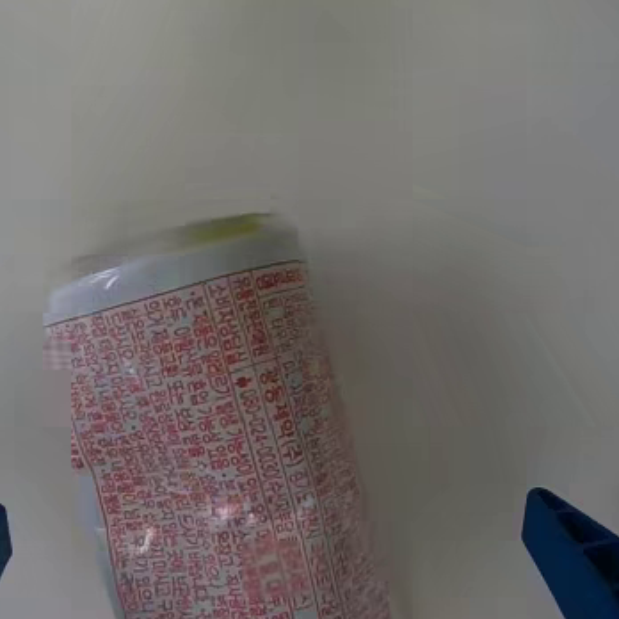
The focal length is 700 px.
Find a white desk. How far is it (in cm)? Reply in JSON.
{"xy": [4, 13], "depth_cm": 16.6}
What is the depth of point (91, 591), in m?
0.17
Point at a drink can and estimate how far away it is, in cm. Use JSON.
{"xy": [246, 527], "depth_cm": 11.5}
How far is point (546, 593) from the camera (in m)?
0.17
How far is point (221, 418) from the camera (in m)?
0.12
